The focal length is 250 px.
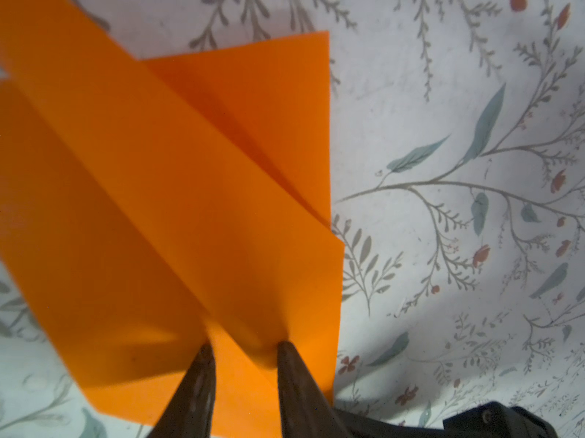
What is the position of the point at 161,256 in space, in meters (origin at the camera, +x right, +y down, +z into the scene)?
(-0.040, 0.011, 0.069)

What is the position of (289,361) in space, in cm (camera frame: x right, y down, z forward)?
(-0.2, 4.4, 8.2)

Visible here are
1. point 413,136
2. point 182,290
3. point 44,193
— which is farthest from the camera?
point 413,136

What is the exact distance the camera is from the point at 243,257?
81 millimetres

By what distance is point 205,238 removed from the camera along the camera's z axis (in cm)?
7.3

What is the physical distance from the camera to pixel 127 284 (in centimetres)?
6.7

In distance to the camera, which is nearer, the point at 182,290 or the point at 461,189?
the point at 182,290

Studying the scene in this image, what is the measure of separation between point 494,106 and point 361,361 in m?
0.123

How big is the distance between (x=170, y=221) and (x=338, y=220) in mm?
61

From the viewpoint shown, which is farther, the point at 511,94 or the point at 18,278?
the point at 511,94

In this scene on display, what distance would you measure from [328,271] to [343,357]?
0.182ft

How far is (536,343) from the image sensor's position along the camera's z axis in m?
0.229

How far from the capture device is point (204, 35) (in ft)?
0.191

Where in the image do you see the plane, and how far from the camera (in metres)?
[146,190], 0.062 metres

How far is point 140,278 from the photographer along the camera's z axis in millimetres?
68

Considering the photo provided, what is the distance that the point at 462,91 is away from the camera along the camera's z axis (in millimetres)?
103

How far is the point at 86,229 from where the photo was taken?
5.8 centimetres

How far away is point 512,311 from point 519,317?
1.3 cm
